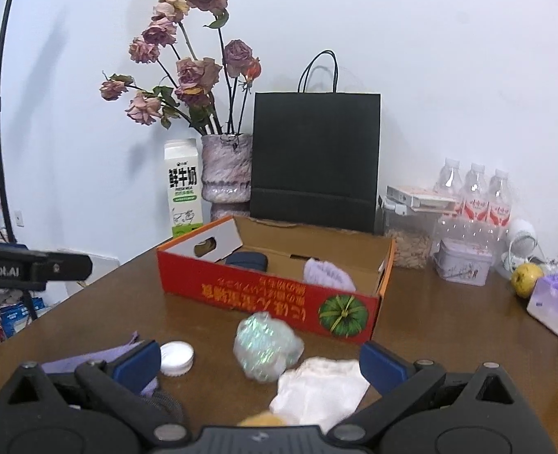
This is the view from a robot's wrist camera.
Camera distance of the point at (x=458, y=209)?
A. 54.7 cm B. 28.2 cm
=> A
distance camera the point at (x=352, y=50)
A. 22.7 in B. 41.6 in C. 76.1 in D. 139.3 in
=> A
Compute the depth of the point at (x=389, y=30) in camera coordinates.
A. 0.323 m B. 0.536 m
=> B
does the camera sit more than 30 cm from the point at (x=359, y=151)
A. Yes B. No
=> A
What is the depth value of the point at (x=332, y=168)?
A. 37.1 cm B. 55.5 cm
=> B
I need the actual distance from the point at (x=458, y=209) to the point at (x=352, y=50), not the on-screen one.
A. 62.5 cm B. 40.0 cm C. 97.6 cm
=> B
